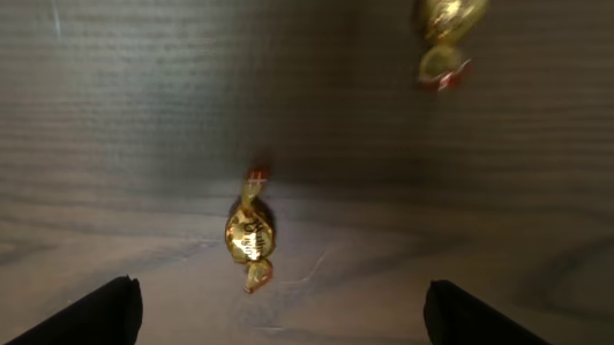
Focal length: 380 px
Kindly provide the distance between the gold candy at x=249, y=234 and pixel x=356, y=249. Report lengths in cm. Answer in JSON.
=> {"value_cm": 5.2}
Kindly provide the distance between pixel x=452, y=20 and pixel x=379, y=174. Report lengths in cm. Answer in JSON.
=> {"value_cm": 6.7}
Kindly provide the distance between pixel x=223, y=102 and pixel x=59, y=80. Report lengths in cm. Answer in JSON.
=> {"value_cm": 6.4}
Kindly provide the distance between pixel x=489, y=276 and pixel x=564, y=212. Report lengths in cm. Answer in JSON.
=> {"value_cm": 4.5}
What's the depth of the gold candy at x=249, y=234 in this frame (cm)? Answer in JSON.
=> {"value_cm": 15.5}
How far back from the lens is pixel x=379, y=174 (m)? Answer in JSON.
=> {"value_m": 0.167}
